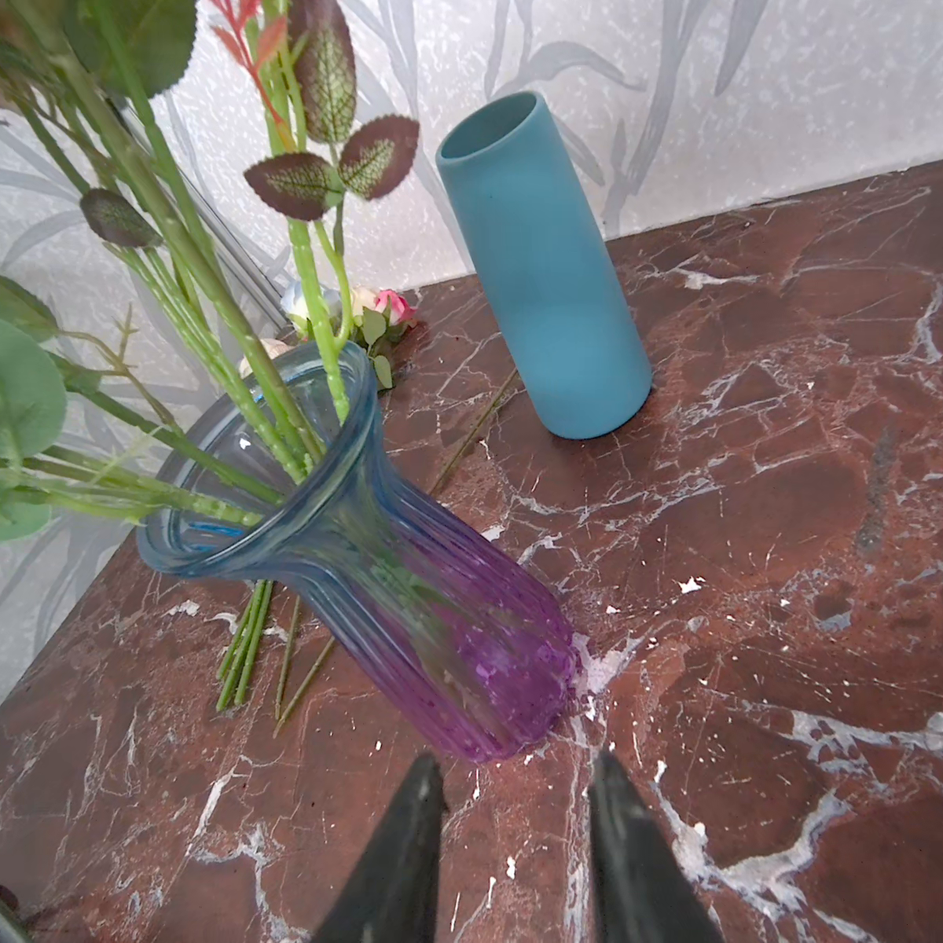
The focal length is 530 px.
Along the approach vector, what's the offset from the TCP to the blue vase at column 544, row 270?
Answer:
That'd be 28.8 centimeters.
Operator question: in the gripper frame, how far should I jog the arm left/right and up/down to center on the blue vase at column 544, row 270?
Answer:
Move 2.8 centimeters to the right and 4.5 centimeters up.
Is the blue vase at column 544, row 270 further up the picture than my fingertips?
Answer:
Yes.
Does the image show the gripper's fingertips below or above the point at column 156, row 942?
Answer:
The gripper's fingertips appear above the point at column 156, row 942 in the image.
